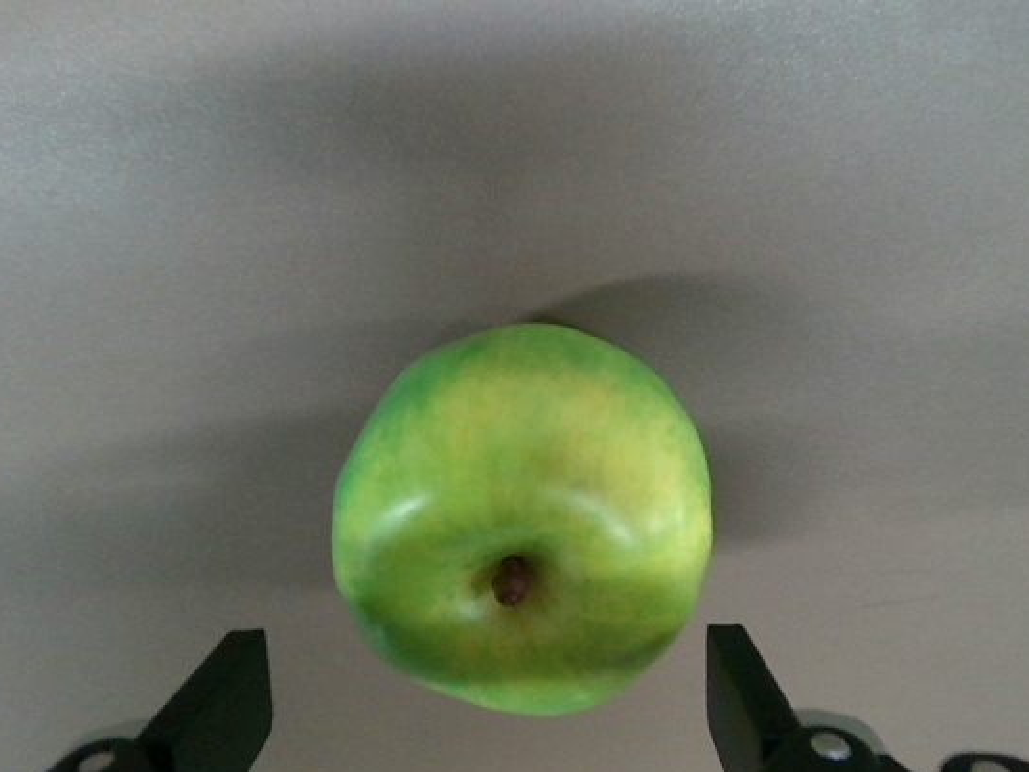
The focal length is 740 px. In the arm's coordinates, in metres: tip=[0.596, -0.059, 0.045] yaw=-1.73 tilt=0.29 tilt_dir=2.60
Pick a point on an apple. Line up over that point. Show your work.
Apple: at (524, 518)
Where the gripper would land: (488, 640)
Error right in the picture ≈ 0.010 m
Error up in the picture ≈ 0.041 m
Picture right, in the arm's axes = (cos(yaw), sin(yaw)) = (cos(-1.73), sin(-1.73)) = (-0.159, -0.987)
Picture up, in the arm's axes = (-sin(yaw), cos(yaw)) = (0.987, -0.159)
Move = error right · picture right + error up · picture up = 0.010 · (-0.159, -0.987) + 0.041 · (0.987, -0.159) = (0.039, -0.016) m
Target = tip + move = (0.596, -0.059) + (0.039, -0.016) = (0.635, -0.075) m
Distance to move = √(0.039² + (-0.016)²) = 0.042 m
Lined up to begin with (within 0.02 m)? 0.042 ≥ 0.02, so no
